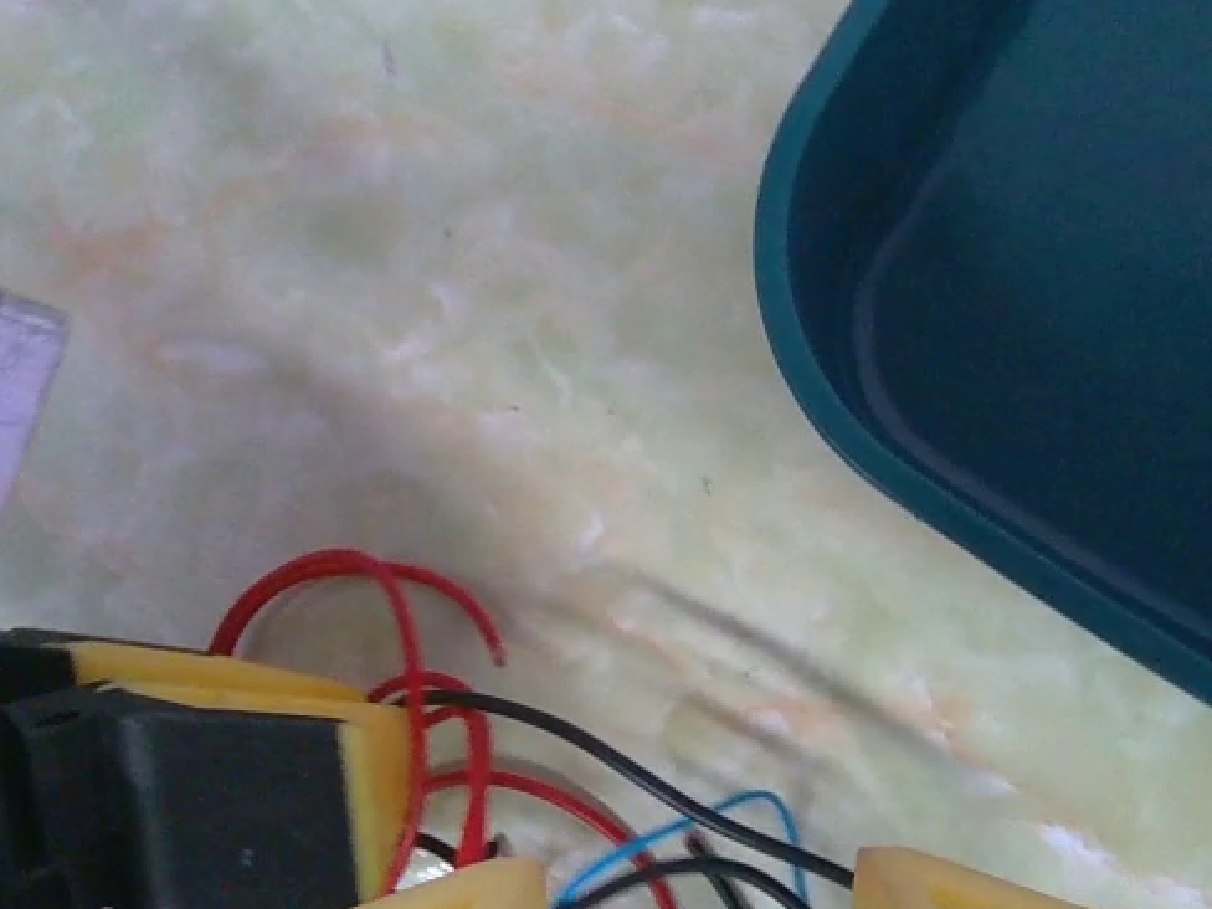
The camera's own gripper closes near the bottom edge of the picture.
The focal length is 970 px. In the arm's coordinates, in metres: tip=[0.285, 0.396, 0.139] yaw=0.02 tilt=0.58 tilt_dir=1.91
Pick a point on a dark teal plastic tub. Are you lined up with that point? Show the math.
Dark teal plastic tub: at (1113, 202)
Going straight down, the gripper lands at: (811, 746)
Error right in the picture: about 0.069 m
Error up in the picture: about 0.114 m
Picture right, in the arm's axes = (cos(yaw), sin(yaw)) = (cos(0.02), sin(0.02)) = (1.000, 0.020)
Picture up, in the arm's axes = (-sin(yaw), cos(yaw)) = (-0.020, 1.000)
Move = error right * picture right + error up * picture up = 0.069 * (1.000, 0.020) + 0.114 * (-0.020, 1.000) = (0.067, 0.115) m
Goal = tip + move = (0.285, 0.396) + (0.067, 0.115) = (0.352, 0.511) m
Length of the move = sqrt(0.067^2 + 0.115^2) = 0.133 m
Lined up (within 0.02 m)? 0.133 >= 0.02, so no
